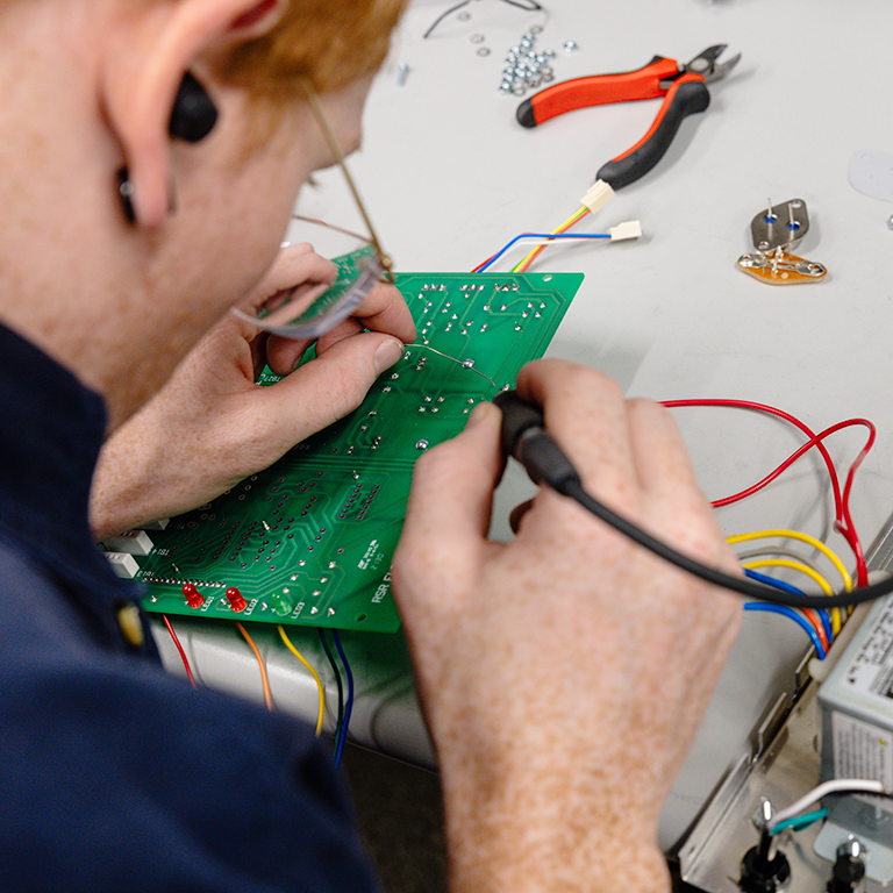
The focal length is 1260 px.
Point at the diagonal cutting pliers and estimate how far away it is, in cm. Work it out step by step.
Pixel: (634, 87)
Endpoints: (520, 122), (736, 62)
Span in pixels = sqrt((736 - 520)^2 + (122 - 62)^2) = 224 px
Actual span ≈ 12.0 cm
Distance = focal length * actual span / span in pixels = 1260 * 12.0 / 224 = 67.5 cm
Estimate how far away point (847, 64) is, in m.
0.665
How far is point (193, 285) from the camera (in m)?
0.390
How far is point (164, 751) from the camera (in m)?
0.315
